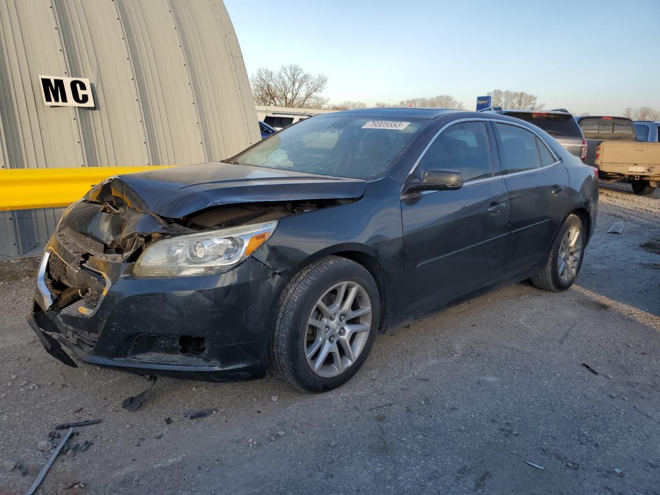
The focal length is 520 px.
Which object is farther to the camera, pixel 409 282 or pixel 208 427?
pixel 409 282

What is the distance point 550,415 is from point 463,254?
1.21 metres

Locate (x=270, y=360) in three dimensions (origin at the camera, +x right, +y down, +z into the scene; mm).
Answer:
(-326, 617, 2844)

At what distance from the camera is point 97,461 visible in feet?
7.93

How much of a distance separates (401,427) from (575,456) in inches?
34.2

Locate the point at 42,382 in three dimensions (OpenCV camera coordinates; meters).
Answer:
(-1.71, 0.81, 3.09)

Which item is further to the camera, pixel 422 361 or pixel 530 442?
pixel 422 361

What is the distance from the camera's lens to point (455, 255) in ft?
11.9

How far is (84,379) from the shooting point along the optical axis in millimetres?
3115

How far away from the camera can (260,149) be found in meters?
4.33

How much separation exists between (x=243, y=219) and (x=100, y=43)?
483cm

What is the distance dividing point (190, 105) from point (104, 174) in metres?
1.83

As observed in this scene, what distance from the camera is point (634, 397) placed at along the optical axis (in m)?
3.18

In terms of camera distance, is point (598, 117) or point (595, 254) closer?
point (595, 254)

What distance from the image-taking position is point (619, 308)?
473cm

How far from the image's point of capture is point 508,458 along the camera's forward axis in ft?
8.38

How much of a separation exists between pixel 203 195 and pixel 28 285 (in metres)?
3.11

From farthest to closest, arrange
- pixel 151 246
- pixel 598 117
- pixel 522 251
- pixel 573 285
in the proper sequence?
pixel 598 117
pixel 573 285
pixel 522 251
pixel 151 246

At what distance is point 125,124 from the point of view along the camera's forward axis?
6.41m

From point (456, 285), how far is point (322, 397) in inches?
52.6

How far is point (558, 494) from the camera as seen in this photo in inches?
91.4

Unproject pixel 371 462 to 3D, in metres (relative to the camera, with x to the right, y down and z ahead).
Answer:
(0.20, 1.03, 2.48)

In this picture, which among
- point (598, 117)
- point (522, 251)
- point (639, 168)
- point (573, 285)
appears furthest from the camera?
point (598, 117)
